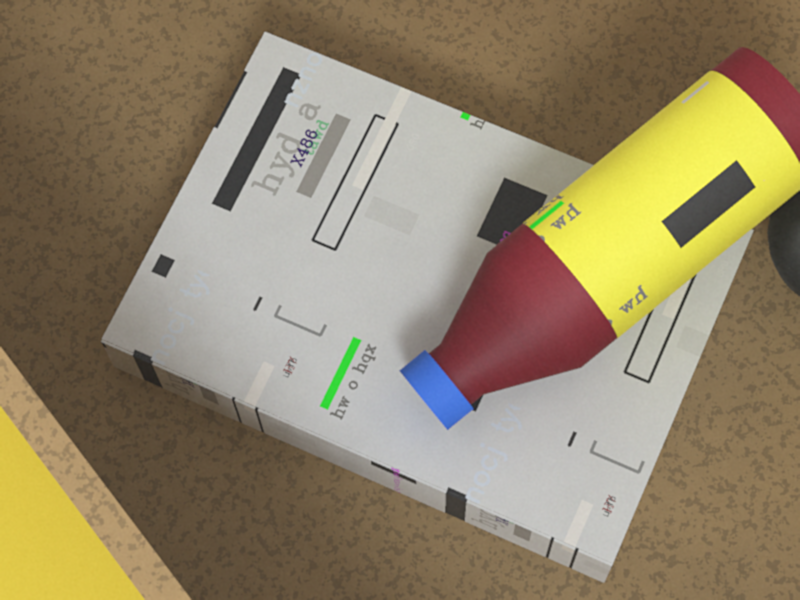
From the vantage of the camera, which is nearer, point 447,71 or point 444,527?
point 444,527

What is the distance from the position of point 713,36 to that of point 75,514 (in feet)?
1.15

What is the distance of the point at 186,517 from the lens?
780mm

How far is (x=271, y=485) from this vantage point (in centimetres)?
78.3

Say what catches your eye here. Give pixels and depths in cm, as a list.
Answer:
- book [372, 276]: 77.6 cm

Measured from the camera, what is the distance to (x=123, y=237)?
82.1 cm

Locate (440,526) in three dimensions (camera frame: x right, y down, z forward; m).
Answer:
(0.017, 0.093, 0.777)

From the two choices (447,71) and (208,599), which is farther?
(447,71)

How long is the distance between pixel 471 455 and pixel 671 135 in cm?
14.8

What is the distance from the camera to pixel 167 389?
0.80 meters

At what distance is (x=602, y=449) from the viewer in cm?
75.1

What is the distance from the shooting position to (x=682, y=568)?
30.30 inches

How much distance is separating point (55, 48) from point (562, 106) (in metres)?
0.23

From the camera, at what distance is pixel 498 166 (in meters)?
0.79

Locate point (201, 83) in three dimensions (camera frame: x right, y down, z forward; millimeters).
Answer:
(-88, -96, 845)

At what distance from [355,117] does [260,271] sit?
0.08m

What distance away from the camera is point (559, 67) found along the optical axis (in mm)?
845

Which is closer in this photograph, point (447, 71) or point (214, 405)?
point (214, 405)
